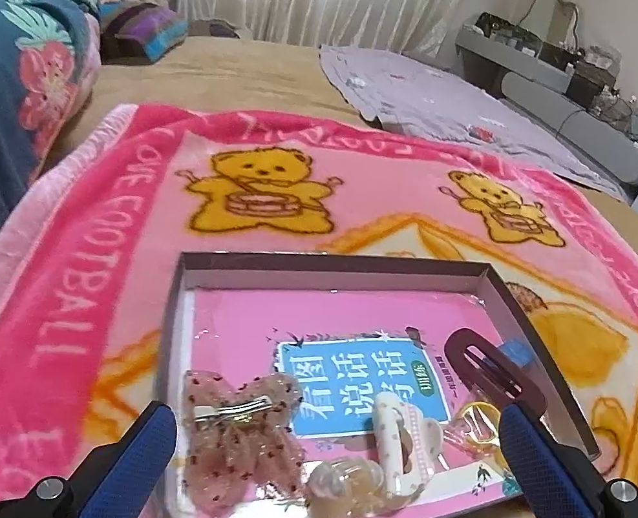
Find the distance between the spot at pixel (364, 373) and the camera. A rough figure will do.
29 centimeters
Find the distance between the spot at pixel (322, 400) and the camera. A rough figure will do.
27 centimeters
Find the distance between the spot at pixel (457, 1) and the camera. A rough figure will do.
232 centimeters
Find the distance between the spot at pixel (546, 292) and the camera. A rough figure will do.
43 centimeters
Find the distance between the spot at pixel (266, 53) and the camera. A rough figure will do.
122 centimeters
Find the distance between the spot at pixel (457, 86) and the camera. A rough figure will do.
139 centimeters
